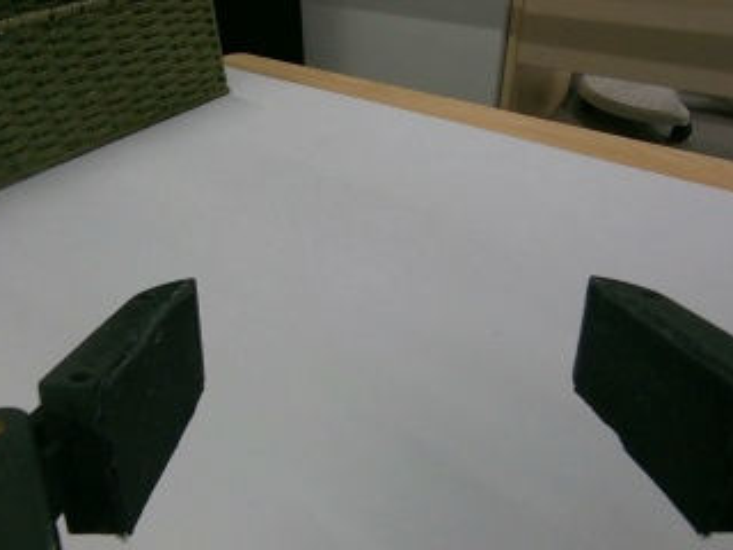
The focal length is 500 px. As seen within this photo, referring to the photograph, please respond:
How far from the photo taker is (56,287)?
1.026ft

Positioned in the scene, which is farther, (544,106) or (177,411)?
(544,106)

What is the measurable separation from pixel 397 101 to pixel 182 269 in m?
0.342

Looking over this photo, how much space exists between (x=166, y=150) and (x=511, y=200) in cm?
31.4

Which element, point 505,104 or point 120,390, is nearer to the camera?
point 120,390

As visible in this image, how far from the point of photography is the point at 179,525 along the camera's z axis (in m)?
0.196

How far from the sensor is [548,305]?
28.3cm

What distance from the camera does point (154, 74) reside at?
18.95 inches

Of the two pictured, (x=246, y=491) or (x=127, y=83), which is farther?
(x=127, y=83)

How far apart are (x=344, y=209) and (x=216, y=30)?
0.296 metres

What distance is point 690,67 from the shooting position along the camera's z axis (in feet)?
4.008

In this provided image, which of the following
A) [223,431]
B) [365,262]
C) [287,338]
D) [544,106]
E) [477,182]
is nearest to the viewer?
[223,431]

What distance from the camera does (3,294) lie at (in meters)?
0.309

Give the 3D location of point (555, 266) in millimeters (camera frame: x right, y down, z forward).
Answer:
(115, -5, 309)

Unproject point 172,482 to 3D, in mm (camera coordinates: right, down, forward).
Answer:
(-83, 89, 210)

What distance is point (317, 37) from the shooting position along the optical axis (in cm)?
178.0

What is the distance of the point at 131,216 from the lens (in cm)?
37.3

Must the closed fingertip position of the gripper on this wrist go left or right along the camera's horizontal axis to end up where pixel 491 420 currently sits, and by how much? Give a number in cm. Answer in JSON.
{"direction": "right", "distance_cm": 5.2}

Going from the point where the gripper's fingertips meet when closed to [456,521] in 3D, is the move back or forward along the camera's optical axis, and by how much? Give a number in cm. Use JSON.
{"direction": "forward", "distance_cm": 8.2}

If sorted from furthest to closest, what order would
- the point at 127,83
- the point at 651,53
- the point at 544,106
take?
the point at 544,106 > the point at 651,53 > the point at 127,83

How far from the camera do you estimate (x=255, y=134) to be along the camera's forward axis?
1.559 ft

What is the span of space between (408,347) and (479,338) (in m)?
0.038

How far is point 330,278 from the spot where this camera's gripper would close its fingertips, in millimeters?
198

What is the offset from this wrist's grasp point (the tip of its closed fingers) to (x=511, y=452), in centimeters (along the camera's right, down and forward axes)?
(5.8, 7.0, 10.4)

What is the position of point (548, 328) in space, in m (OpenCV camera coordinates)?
(0.097, 0.029, 0.270)

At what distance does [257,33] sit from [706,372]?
1.674m

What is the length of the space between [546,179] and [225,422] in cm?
29.3
